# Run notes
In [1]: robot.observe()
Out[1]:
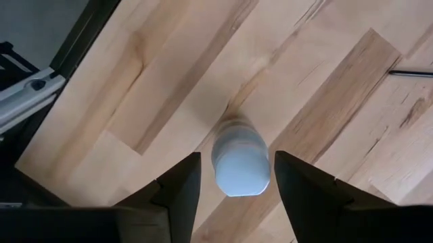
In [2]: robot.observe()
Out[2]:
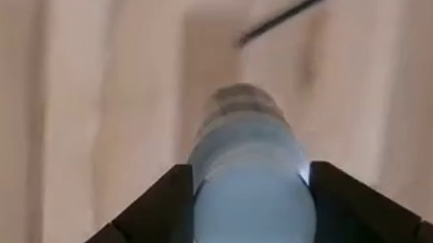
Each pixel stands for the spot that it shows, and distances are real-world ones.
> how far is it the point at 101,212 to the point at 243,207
I'd say 10 inches.
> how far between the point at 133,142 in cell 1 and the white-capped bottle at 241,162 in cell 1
Somewhere around 5 inches.
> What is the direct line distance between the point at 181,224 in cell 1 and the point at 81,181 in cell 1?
approx 8 inches
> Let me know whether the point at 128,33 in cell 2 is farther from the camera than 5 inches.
Yes
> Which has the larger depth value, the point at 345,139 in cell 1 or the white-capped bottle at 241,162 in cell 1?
The point at 345,139 in cell 1 sits farther back.
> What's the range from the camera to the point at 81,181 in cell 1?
The camera is 8 inches from the point at 81,181 in cell 1.
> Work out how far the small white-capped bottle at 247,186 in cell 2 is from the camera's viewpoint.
About 4 inches from the camera.
